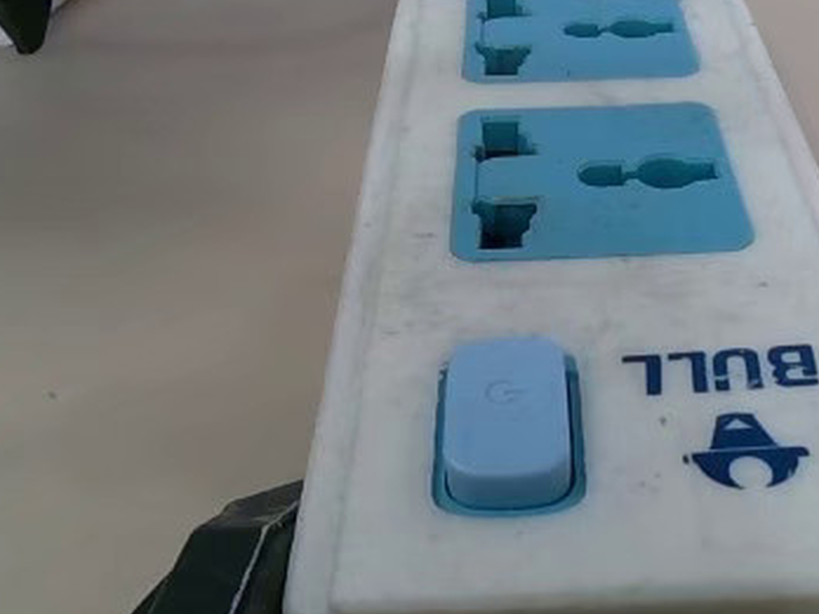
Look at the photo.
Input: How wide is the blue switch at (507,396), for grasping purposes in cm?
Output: I'd say 1.0 centimeters.
